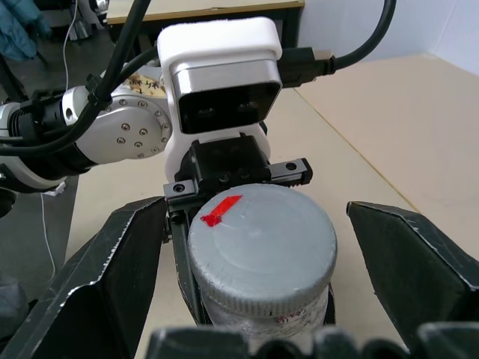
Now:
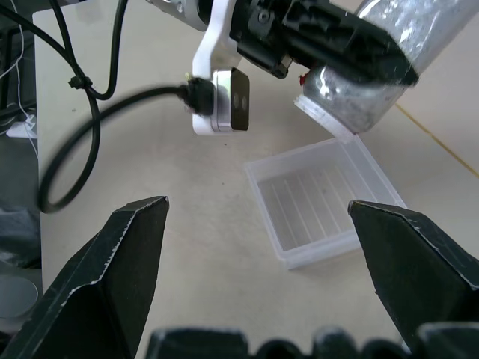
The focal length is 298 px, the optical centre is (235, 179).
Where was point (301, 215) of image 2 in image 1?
out of view
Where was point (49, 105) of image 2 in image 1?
[90, 209]
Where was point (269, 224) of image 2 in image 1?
out of view
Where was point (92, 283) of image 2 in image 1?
on the gripper
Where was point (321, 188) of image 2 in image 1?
out of view
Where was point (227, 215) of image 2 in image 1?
out of view
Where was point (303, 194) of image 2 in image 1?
out of view
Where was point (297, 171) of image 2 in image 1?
out of view
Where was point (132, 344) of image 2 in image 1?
on the gripper
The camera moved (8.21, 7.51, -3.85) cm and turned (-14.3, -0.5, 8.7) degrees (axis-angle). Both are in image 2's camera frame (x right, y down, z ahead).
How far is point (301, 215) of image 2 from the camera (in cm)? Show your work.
Same point in image 1: out of view, so can't triangulate
Depth by eye ≈ 26.4 cm
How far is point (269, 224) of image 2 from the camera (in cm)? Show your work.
Same point in image 1: out of view, so can't triangulate
Depth by eye ≈ 26.5 cm
